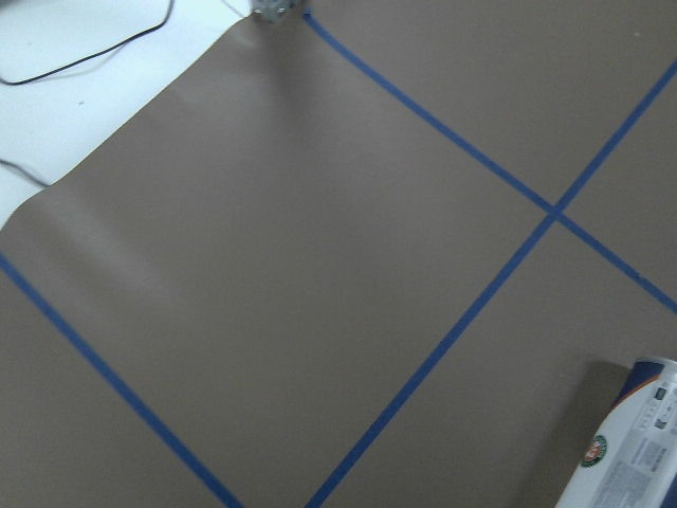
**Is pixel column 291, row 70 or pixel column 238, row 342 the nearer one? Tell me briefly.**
Closer: pixel column 238, row 342

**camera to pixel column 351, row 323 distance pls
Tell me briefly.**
I'd estimate 17.9 inches.

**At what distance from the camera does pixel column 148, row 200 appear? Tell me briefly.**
Pixel column 148, row 200 sits about 18.8 inches away.

